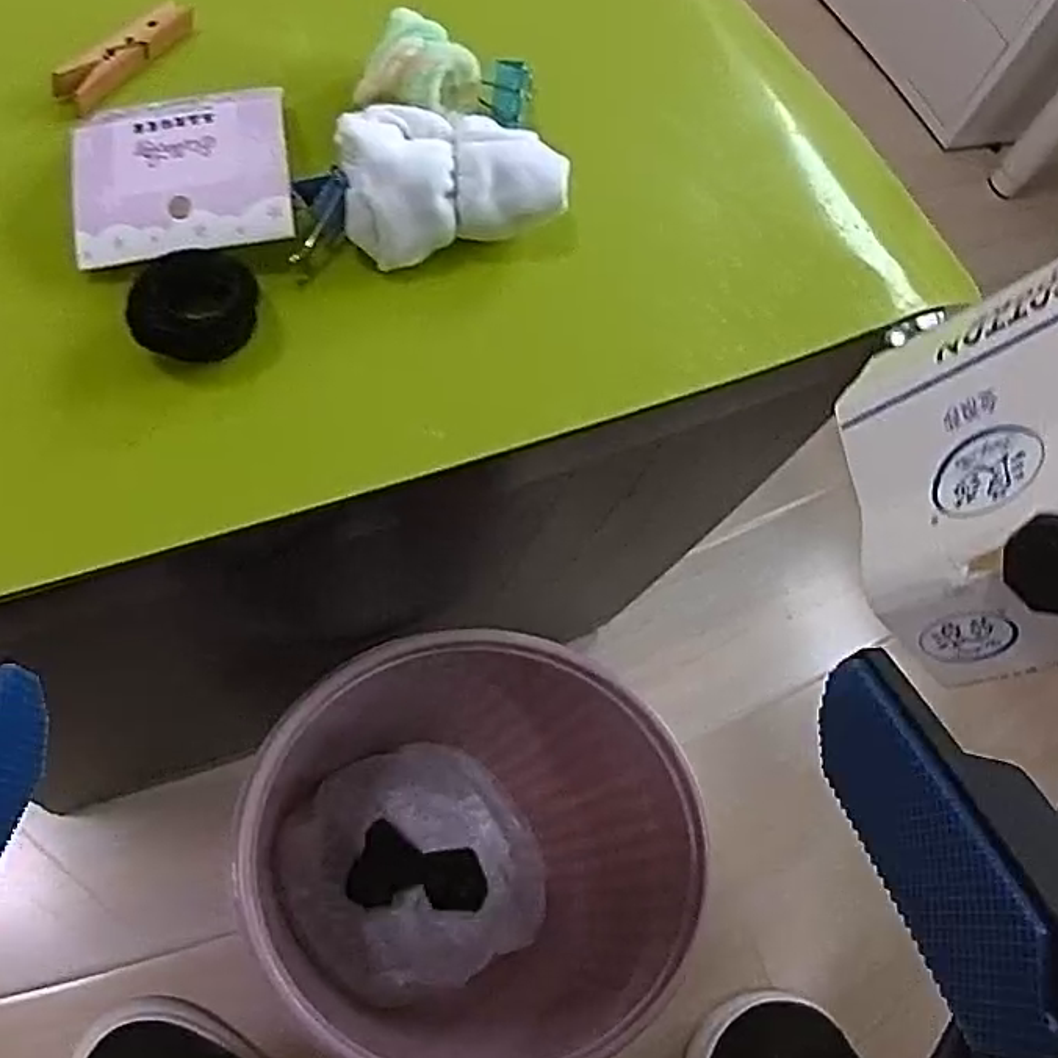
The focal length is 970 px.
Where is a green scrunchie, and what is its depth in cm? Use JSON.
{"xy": [417, 74], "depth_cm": 30.2}
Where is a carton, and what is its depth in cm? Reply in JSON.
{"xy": [1004, 442], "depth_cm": 14.8}
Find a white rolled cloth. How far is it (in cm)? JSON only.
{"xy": [448, 183], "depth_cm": 27.1}
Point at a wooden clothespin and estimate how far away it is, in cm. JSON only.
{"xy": [122, 53], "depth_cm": 30.2}
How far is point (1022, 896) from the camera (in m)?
0.064
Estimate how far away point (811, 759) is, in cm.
63.5
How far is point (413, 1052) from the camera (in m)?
0.370
